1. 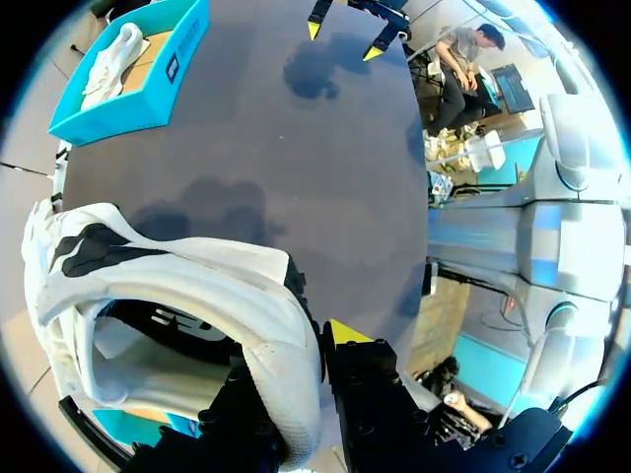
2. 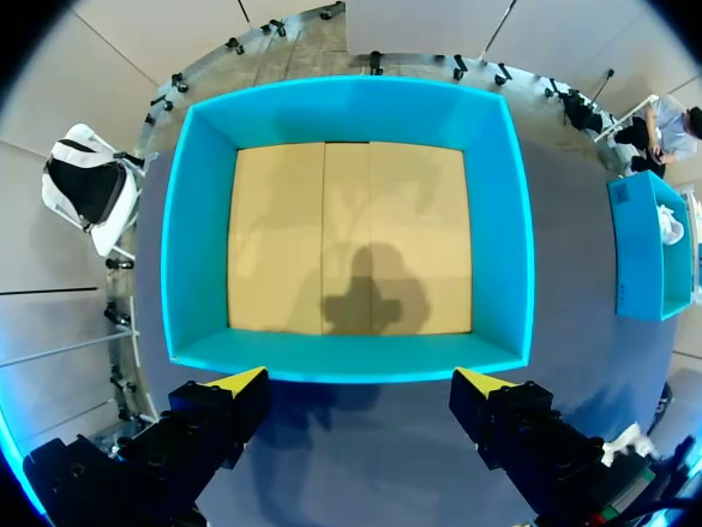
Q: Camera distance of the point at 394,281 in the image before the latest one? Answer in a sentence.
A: The point at 394,281 in the image before the latest one is at a depth of 48.9 cm.
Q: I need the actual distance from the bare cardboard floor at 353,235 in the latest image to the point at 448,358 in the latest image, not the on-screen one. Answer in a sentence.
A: The direct distance between the bare cardboard floor at 353,235 in the latest image and the point at 448,358 in the latest image works out to 19.8 cm.
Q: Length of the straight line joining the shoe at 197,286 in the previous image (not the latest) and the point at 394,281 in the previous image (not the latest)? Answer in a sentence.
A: The distance of the shoe at 197,286 in the previous image (not the latest) from the point at 394,281 in the previous image (not the latest) is about 49.3 cm.
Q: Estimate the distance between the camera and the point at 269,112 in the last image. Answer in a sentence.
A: Relative to the camera, the point at 269,112 in the last image sits at a depth of 26.7 cm.
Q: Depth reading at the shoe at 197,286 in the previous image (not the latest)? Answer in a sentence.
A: Along the camera's viewing axis, the shoe at 197,286 in the previous image (not the latest) is 7.2 cm out.
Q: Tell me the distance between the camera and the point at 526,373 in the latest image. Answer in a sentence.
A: The point at 526,373 in the latest image lies at roughly 32.6 cm from the camera.
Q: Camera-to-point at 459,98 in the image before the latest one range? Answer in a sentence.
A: The distance between the lens and the point at 459,98 in the image before the latest one is 100.6 cm.
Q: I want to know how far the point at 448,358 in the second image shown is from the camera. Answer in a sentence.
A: From the lens, the point at 448,358 in the second image shown is about 23.0 cm away.
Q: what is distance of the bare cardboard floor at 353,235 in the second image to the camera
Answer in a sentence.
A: The depth of the bare cardboard floor at 353,235 in the second image is 34.2 cm.
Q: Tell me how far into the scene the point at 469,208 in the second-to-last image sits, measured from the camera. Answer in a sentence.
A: The point at 469,208 in the second-to-last image lies at roughly 65.9 cm from the camera.
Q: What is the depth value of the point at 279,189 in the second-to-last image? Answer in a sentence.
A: Measured from the camera, the point at 279,189 in the second-to-last image is 38.5 cm away.
